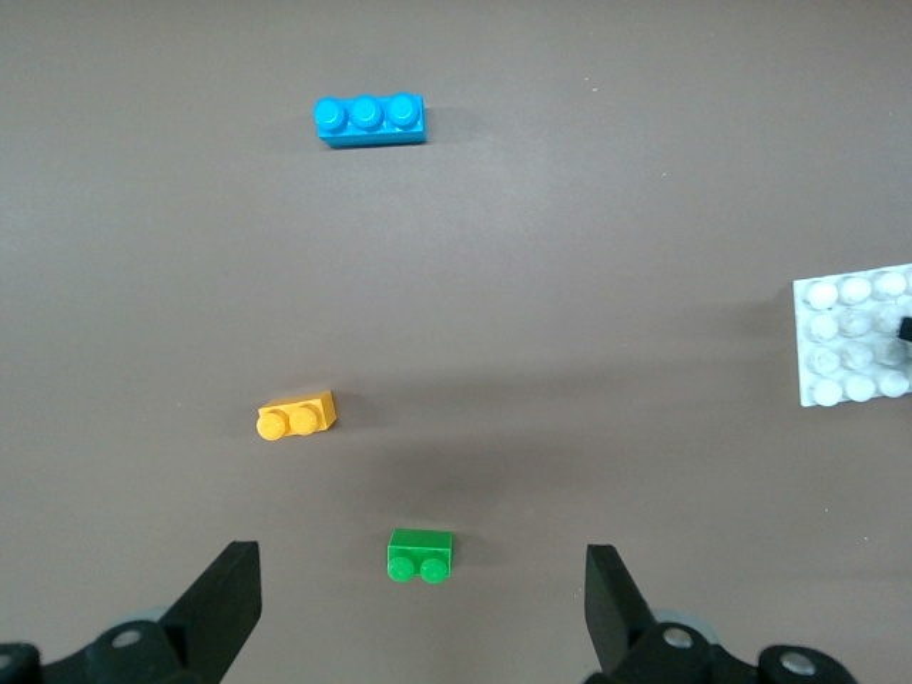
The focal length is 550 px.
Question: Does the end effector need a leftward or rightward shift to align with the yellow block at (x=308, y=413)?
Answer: left

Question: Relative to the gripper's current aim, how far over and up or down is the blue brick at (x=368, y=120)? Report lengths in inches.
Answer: left: 2.8, up: 9.1

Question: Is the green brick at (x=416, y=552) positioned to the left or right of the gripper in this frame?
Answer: left

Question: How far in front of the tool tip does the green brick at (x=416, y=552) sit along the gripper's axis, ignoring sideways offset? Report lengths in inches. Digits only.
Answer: 14.3

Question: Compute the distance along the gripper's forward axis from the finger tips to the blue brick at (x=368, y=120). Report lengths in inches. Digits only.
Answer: 13.2

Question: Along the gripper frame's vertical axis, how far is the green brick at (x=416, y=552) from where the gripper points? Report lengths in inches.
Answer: down: 6.7

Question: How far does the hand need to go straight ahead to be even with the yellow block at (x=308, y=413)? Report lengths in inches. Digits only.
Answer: 13.8

